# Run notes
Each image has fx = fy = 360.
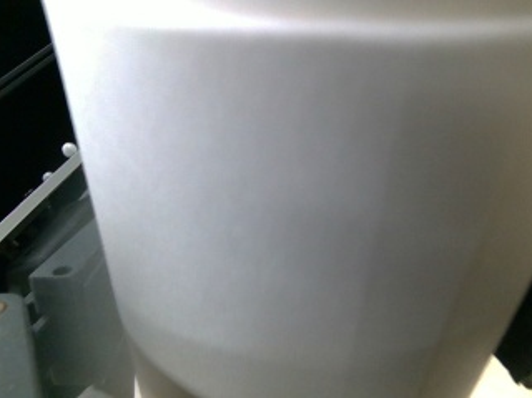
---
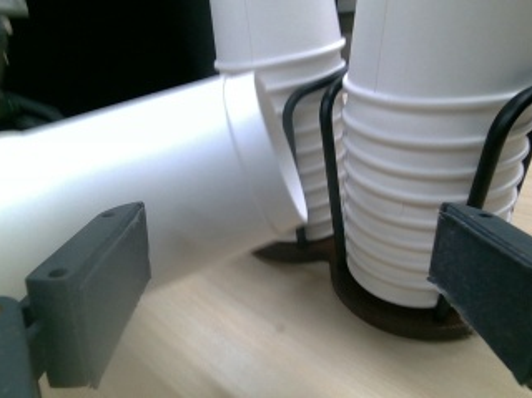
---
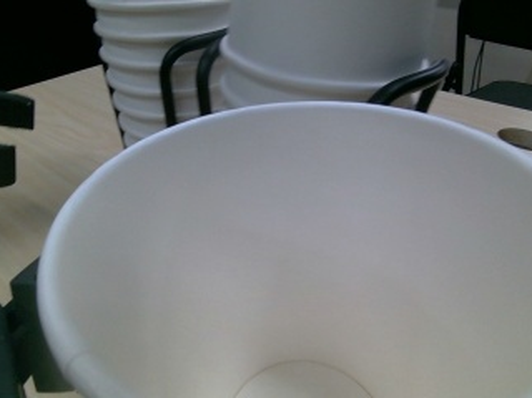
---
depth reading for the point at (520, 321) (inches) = 2.5
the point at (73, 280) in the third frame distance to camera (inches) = 2.2
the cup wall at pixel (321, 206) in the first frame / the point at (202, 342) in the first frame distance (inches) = 1.3
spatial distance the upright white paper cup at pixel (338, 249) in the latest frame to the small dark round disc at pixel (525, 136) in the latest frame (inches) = 14.8
